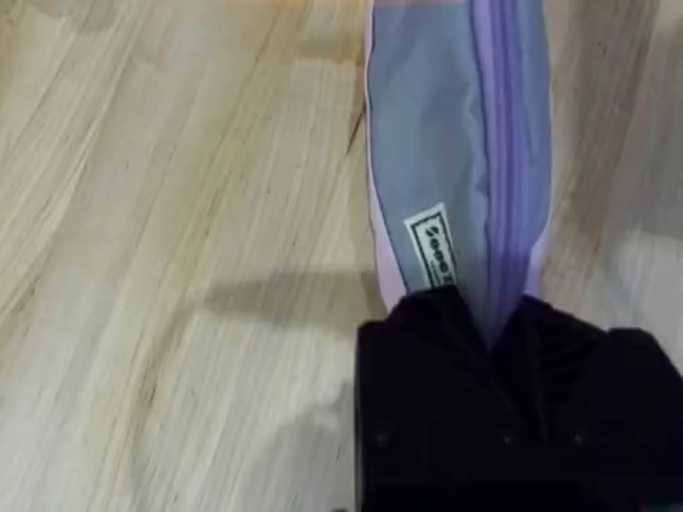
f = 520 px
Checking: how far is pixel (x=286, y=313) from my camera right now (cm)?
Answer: 26.5 cm
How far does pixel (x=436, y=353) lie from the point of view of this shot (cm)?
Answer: 15.4 cm
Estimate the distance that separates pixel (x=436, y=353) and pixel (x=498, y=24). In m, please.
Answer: 0.115 m
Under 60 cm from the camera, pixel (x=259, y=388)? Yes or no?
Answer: yes
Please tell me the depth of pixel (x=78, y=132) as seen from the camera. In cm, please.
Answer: 29.1 cm
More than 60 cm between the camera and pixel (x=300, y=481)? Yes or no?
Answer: no
